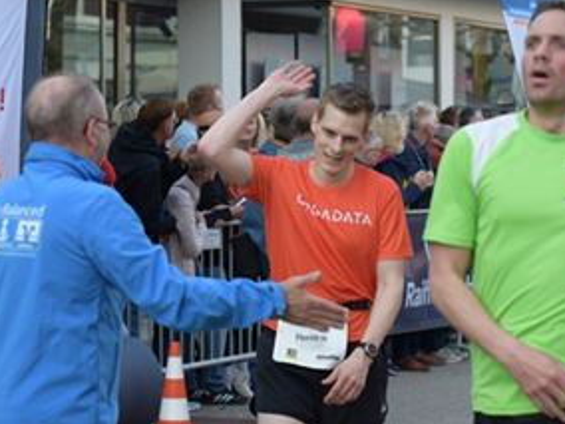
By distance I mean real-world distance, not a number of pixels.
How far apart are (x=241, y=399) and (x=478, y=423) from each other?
27.3 ft

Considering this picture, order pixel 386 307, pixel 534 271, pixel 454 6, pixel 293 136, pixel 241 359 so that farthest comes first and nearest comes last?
pixel 454 6, pixel 241 359, pixel 293 136, pixel 386 307, pixel 534 271

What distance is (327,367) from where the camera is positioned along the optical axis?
6477 mm

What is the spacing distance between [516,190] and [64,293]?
1.20 m

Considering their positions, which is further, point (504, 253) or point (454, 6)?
point (454, 6)

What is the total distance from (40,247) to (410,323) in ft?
33.2

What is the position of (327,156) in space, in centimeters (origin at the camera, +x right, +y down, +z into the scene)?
(15, -19, 656)

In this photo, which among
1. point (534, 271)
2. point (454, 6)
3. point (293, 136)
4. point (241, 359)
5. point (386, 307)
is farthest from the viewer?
point (454, 6)

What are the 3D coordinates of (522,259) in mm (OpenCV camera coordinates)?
(609, 121, 4939)

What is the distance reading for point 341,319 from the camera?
210 inches

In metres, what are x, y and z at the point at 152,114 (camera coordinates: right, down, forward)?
(-0.82, -0.61, 12.32)

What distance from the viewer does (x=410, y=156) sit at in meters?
15.3

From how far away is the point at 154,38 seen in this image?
19.9 metres

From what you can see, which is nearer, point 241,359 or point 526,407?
point 526,407

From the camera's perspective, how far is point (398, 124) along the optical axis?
1492 cm

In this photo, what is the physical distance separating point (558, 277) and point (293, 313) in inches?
30.0

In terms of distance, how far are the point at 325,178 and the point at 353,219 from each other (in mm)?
172

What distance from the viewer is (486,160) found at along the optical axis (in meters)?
5.02

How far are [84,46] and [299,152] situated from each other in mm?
8125

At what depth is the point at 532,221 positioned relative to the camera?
4.93m

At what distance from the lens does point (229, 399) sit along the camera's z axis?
13.2 m

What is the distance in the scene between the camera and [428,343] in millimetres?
15765
